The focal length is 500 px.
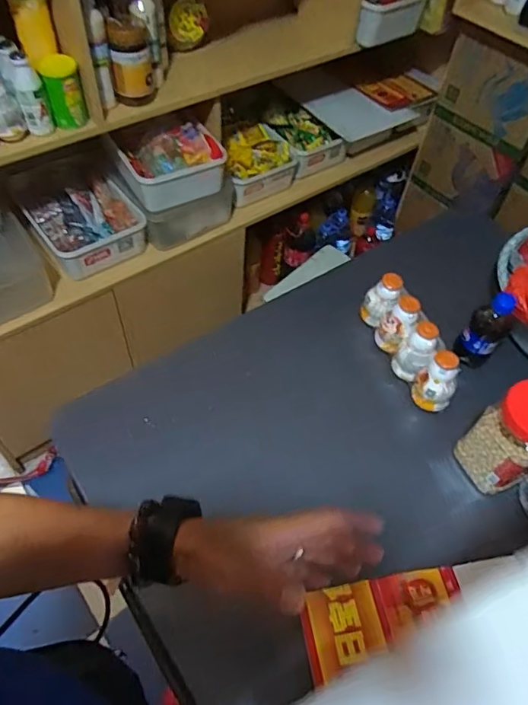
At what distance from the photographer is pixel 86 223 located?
3.920 ft

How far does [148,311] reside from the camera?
1348mm

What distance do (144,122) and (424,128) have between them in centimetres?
90.3

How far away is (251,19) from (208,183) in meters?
0.566

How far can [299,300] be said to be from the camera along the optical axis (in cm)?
88.0

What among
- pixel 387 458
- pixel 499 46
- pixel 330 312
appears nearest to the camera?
pixel 387 458

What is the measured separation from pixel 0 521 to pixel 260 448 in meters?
0.485

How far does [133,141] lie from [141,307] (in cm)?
40.8

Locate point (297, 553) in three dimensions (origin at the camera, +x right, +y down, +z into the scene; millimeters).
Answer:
(28, 165, 411)

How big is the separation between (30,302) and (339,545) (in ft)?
3.092

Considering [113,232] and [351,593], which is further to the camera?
[113,232]

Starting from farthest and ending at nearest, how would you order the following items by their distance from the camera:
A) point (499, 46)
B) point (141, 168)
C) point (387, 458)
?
point (499, 46) > point (141, 168) > point (387, 458)

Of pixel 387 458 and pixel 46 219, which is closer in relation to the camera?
pixel 387 458

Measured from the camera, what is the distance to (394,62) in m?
1.450

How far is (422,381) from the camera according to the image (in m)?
0.771

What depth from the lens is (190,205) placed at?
118.1 centimetres

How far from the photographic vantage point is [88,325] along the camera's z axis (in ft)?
3.953

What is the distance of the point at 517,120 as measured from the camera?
1320 millimetres

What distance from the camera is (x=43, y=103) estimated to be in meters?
0.918

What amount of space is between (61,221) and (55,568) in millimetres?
988

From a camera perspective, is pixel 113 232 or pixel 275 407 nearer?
pixel 275 407

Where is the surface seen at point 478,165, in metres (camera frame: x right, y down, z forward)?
(0.637, -0.554, 1.480)

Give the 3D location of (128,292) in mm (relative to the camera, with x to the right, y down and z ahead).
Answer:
(-344, -152, 1270)
